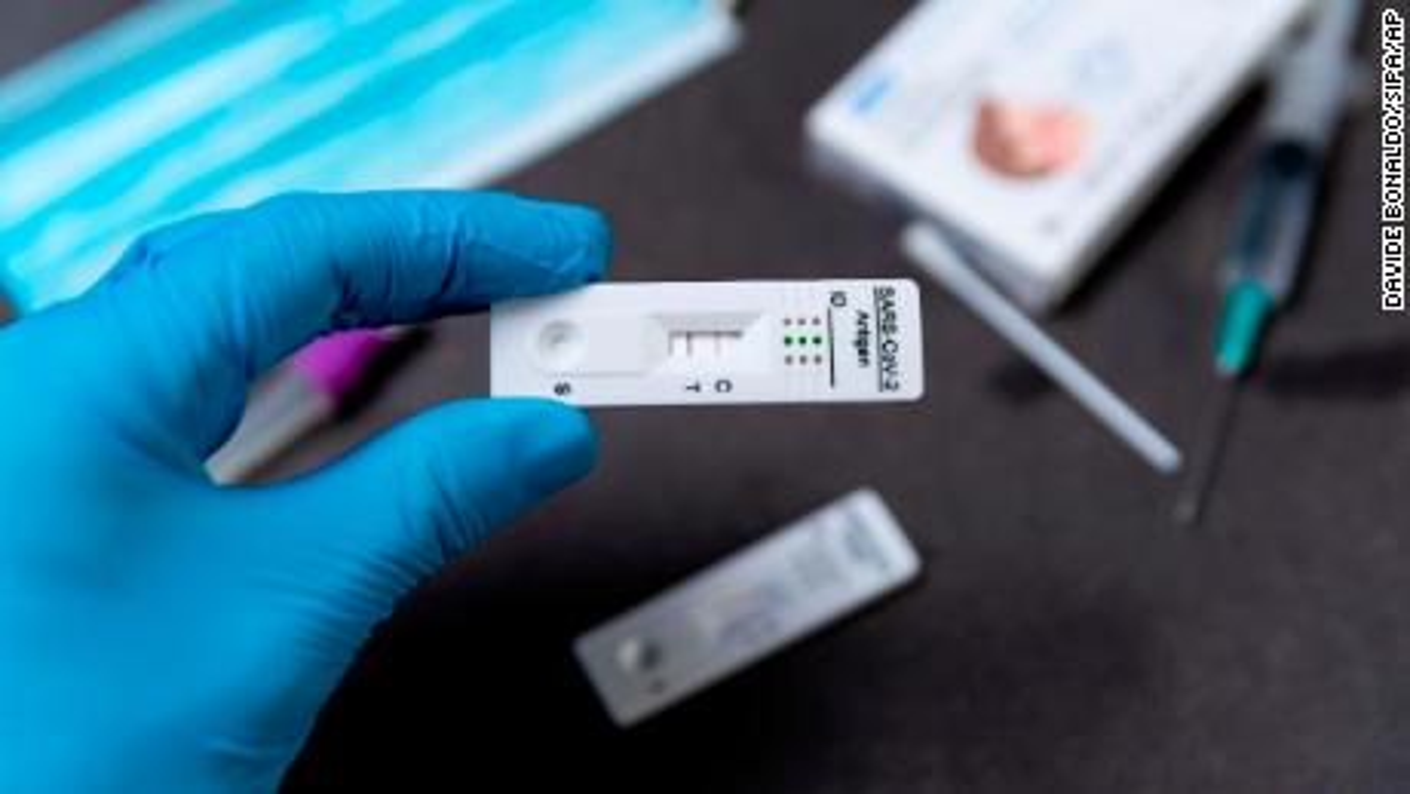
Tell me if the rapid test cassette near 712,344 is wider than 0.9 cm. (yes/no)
yes
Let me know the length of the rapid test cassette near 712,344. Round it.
7 cm
